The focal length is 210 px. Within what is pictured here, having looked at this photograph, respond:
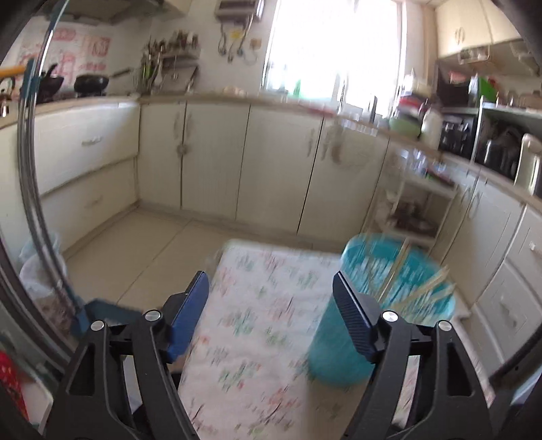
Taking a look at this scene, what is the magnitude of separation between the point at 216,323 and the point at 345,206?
0.983m

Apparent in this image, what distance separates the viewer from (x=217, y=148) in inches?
41.10

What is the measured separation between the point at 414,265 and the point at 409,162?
746 millimetres

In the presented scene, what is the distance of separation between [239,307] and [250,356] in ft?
0.266

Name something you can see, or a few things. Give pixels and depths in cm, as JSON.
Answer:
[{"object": "basket", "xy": [344, 344], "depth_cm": 14.9}]

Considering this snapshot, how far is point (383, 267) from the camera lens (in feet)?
0.688

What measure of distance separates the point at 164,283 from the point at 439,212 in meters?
1.392

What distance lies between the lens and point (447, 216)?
0.768 meters

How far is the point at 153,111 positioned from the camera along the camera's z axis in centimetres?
96.8

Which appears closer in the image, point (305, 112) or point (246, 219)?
point (305, 112)

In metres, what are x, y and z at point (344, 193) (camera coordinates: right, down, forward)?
(0.395, -0.142, 1.049)

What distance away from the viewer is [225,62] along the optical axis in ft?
4.080

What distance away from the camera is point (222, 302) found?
283 millimetres

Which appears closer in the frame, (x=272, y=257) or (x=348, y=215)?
(x=272, y=257)

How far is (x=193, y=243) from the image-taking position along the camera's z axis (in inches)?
42.52

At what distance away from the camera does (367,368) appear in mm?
142

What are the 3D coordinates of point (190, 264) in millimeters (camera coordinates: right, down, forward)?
(-382, 216, 939)

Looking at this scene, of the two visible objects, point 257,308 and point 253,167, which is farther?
point 253,167
